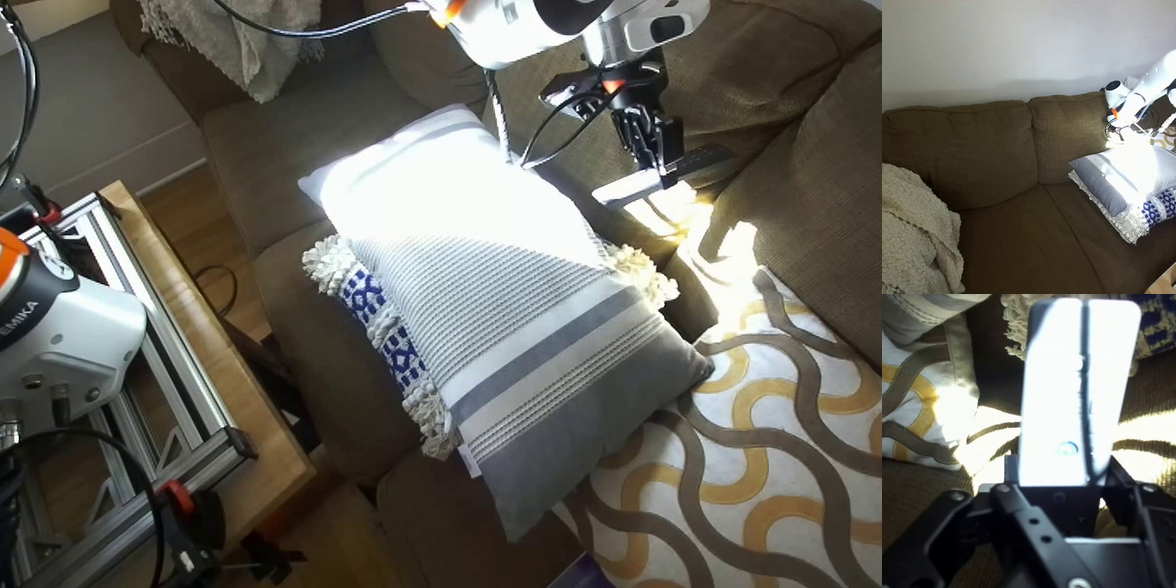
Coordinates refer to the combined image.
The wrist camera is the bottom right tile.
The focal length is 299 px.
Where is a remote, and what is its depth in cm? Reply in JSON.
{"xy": [1057, 396], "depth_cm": 13.6}
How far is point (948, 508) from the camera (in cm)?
10.9
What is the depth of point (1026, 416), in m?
0.14
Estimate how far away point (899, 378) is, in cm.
33.9
